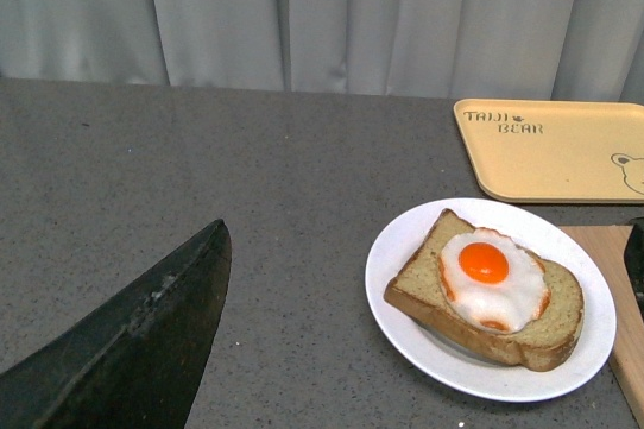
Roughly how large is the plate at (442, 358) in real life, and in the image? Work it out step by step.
Physical size ~ 19.9 cm
Edges: (374, 242), (607, 358)
Apparent size = sqrt((607 - 374)**2 + (358 - 242)**2) = 260 px
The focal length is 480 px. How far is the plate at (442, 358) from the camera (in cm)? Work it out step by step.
Depth = focal length * physical size / apparent size = 480 * 19.9 / 260 = 36.7 cm
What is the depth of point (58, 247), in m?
0.43
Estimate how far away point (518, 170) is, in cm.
58.5
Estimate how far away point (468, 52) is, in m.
0.69
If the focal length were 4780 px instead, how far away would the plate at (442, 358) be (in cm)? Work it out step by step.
Depth = focal length * physical size / apparent size = 4780 * 19.9 / 260 = 365.9 cm
